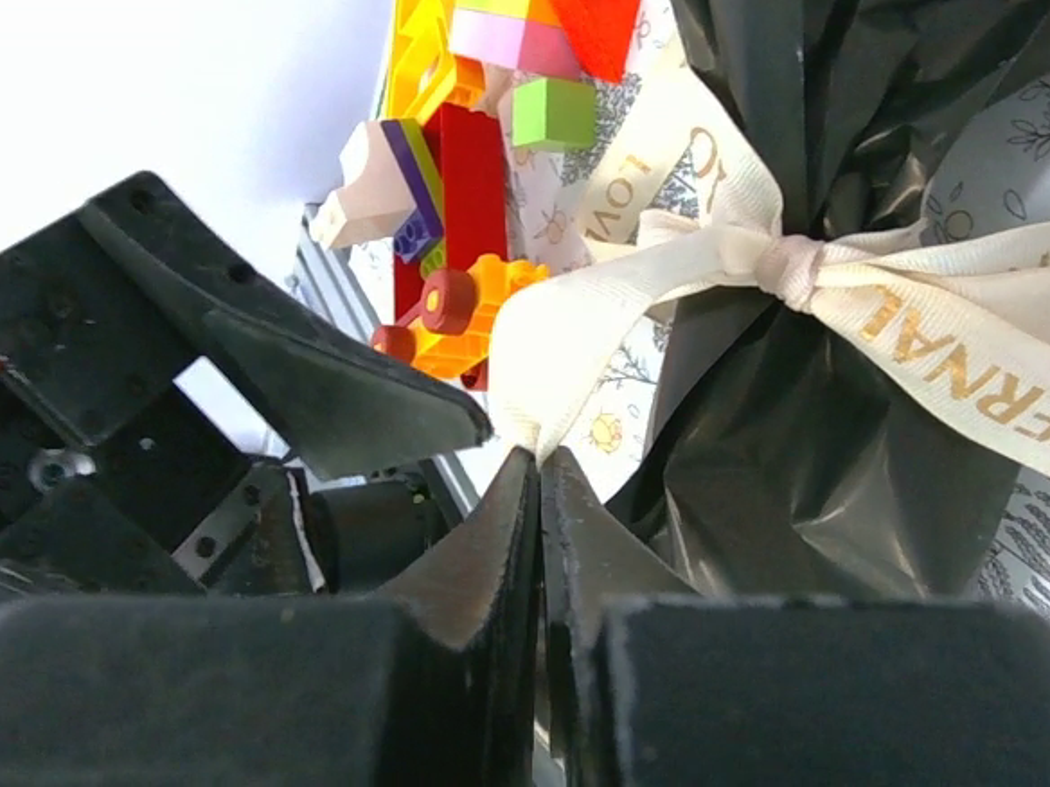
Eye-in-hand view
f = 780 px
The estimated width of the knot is 0.01 meters.
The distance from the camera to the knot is 0.15 meters.
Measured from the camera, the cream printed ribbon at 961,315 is 0.13 meters away.
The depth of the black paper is 0.14 meters.
